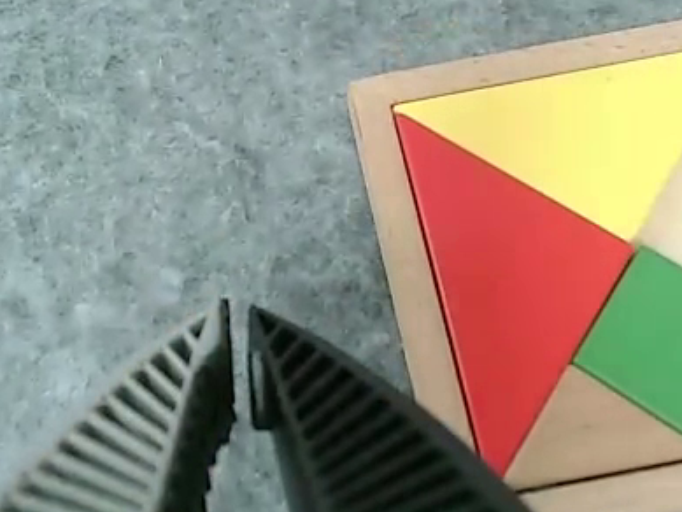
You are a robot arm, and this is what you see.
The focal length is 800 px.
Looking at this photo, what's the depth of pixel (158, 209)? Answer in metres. 0.190 m
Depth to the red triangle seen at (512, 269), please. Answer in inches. 7.3 in
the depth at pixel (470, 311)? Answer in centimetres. 18.3 cm
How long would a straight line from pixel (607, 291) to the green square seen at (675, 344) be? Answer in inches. 0.7 in
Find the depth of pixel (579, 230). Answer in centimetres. 18.9 cm
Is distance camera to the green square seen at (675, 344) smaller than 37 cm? yep
